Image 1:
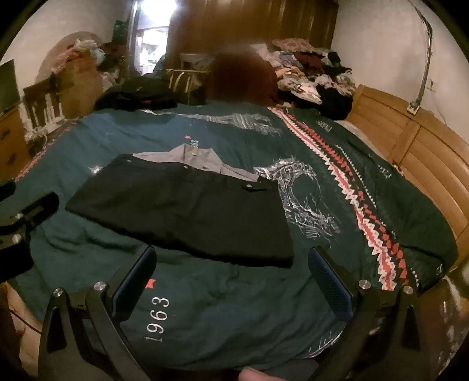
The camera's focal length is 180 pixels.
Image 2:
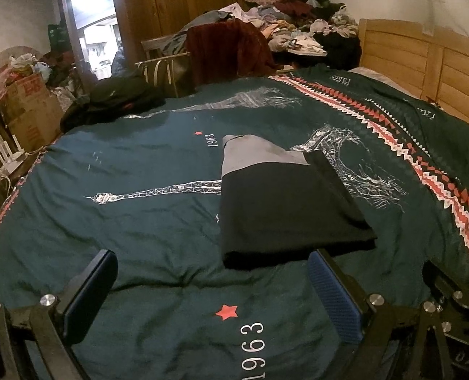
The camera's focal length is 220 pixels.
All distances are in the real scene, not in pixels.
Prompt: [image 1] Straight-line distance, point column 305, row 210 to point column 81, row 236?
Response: Roughly 0.547m

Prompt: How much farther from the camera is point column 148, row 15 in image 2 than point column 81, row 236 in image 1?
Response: 1.149m

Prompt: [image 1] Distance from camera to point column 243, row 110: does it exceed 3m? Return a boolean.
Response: False

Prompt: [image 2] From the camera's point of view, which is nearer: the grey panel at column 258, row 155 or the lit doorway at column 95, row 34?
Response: The grey panel

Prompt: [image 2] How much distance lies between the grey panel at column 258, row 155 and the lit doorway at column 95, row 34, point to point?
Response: Roughly 2.996m

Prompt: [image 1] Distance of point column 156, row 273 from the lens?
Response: Roughly 0.277m

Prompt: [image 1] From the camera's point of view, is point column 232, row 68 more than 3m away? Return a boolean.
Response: False

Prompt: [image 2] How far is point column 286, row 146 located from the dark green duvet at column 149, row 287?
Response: Roughly 0.482m

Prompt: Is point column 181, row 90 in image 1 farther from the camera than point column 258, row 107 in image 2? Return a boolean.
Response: True

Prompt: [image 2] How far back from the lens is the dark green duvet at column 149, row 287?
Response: Roughly 0.294m

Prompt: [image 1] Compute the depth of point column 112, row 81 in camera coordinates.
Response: Roughly 1.399m

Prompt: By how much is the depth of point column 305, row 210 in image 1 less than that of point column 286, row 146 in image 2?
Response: 0.134m

